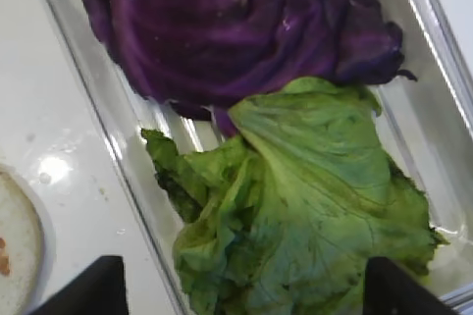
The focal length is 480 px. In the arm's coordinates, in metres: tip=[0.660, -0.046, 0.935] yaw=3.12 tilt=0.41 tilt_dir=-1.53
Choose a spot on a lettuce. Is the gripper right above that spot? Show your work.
Lettuce: pixel (297, 216)
Spot straight below the gripper: (248, 249)
Gap right in the picture ~ 0.020 m
Gap up in the picture ~ 0.013 m
Picture right, in the arm's axes = (cos(yaw), sin(yaw)) = (cos(3.12), sin(3.12)) = (-1.000, 0.022)
Picture up, in the arm's axes = (-sin(yaw), cos(yaw)) = (-0.022, -1.000)
Move = gap right * picture right + gap up * picture up = 0.020 * (-1.000, 0.022) + 0.013 * (-0.022, -1.000) = (-0.020, -0.013) m
Target = tip + move = (0.660, -0.046) + (-0.020, -0.013) = (0.640, -0.059) m
Distance to move = sqrt((-0.020)**2 + (-0.013)**2) = 0.024 m
Lined up (within 0.02 m)? 0.024 >= 0.02, so no
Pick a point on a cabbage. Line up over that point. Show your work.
Cabbage: pixel (243, 23)
Spot straight below the gripper: (248, 249)
Gap right in the picture ~ -0.002 m
Gap up in the picture ~ 0.088 m
Picture right, in the arm's axes = (cos(yaw), sin(yaw)) = (cos(3.12), sin(3.12)) = (-1.000, 0.022)
Picture up, in the arm's axes = (-sin(yaw), cos(yaw)) = (-0.022, -1.000)
Move = gap right * picture right + gap up * picture up = -0.002 * (-1.000, 0.022) + 0.088 * (-0.022, -1.000) = (0.000, -0.088) m
Target = tip + move = (0.660, -0.046) + (0.000, -0.088) = (0.660, -0.134) m
Distance to move = sqrt(0.000**2 + (-0.088)**2) = 0.088 m
Lined up already (within 0.02 m)? 0.088 >= 0.02, so no
